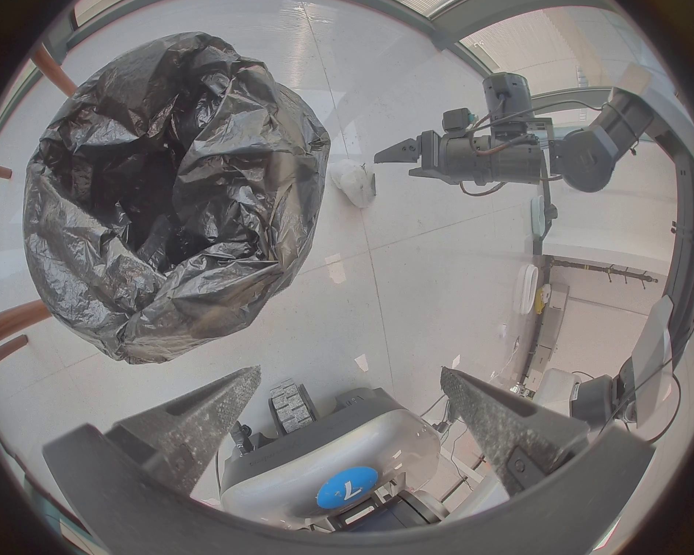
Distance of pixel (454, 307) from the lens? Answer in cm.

Approx. 68.5 centimetres.

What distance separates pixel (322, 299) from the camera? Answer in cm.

Approx. 40.7 centimetres.

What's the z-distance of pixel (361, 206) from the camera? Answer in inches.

Approx. 14.7 inches.

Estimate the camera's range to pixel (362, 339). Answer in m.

Approx. 0.478 metres.

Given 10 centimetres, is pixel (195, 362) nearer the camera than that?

No.

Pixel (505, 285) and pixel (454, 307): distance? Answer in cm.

Approx. 66.8 centimetres.

